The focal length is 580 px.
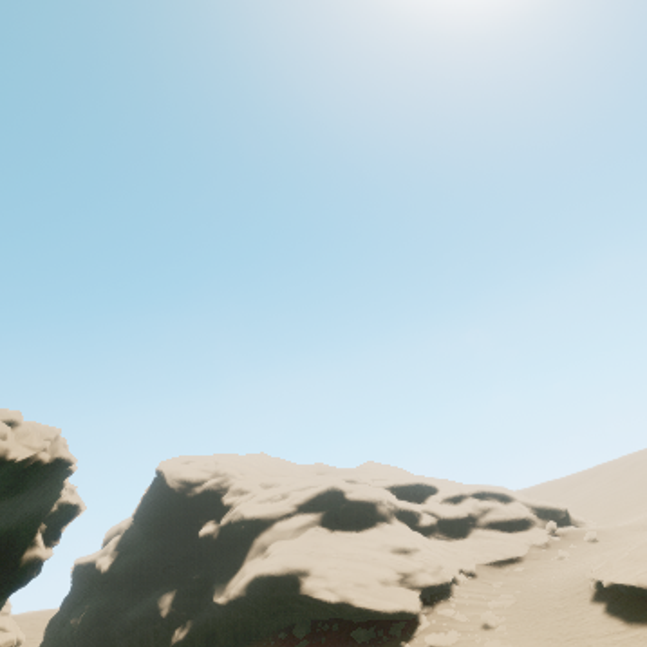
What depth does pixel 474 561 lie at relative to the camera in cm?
4465

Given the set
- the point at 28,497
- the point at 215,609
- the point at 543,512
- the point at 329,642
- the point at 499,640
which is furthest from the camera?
the point at 543,512

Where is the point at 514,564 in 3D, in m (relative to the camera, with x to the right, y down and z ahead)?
(15.86, 20.11, 44.22)

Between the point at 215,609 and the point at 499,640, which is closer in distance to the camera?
the point at 499,640

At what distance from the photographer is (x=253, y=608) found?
40687 mm

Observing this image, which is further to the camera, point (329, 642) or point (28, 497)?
point (329, 642)

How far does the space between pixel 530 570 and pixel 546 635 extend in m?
13.4

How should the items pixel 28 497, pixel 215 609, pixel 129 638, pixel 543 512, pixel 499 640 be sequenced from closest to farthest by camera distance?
1. pixel 28 497
2. pixel 499 640
3. pixel 215 609
4. pixel 129 638
5. pixel 543 512

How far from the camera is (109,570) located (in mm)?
55768

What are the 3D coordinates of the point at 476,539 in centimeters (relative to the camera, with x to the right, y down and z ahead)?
(1378, 1951, 4846)

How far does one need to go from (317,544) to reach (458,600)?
11452mm

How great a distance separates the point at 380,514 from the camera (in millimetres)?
46966

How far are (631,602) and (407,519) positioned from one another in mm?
21926

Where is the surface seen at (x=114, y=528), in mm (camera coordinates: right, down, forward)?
(-24508, 24974, 69249)

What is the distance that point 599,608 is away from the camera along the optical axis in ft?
99.9

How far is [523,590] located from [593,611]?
898 cm

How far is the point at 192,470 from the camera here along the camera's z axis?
60273 millimetres

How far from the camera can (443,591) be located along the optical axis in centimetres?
3892

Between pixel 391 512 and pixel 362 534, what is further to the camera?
pixel 391 512

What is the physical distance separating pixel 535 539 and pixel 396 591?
18.1m

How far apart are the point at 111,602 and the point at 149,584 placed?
3.41 m

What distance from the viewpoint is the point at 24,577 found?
1719cm

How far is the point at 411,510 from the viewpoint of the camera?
1945 inches
